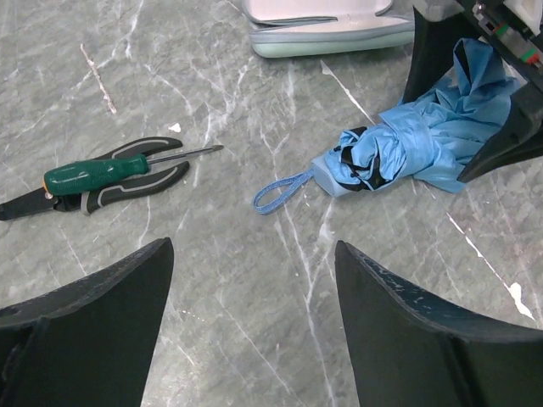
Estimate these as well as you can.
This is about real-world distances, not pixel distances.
Distance (pixel (232, 51), pixel (81, 107)): 0.172 metres.
camera depth of pixel (446, 52): 0.303 metres.
pixel (191, 43) observed depth: 0.414 metres.
pixel (48, 323) camera distance: 0.066 metres.
